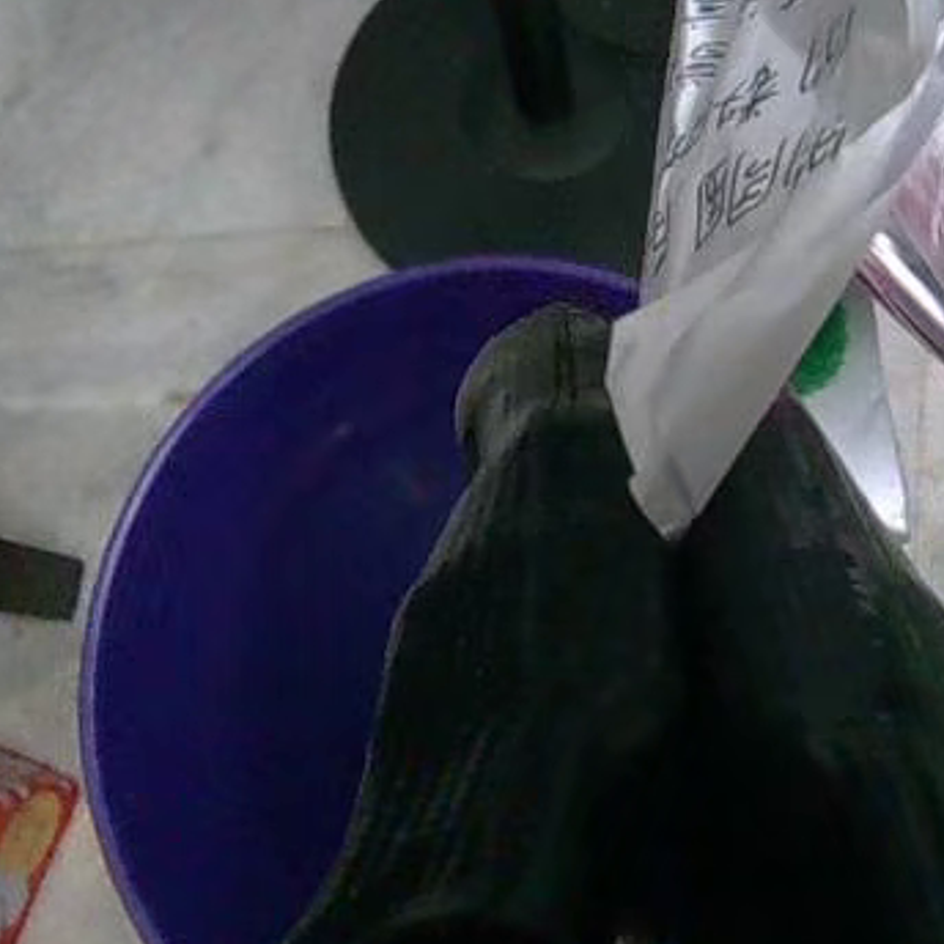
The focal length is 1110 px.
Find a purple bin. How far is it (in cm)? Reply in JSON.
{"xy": [251, 566], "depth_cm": 43.7}
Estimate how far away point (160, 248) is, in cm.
72.8
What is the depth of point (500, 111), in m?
0.708
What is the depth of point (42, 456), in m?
0.688
